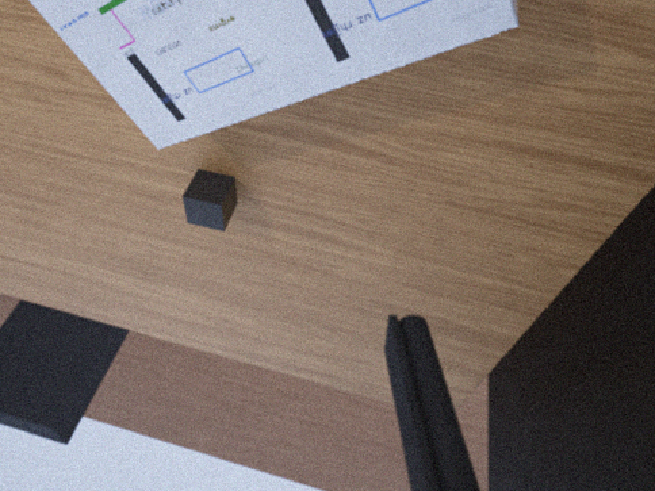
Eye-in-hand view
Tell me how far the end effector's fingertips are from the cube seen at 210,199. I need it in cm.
29.0 cm.

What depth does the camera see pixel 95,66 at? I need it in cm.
29.1 cm.

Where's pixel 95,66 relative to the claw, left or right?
Left.

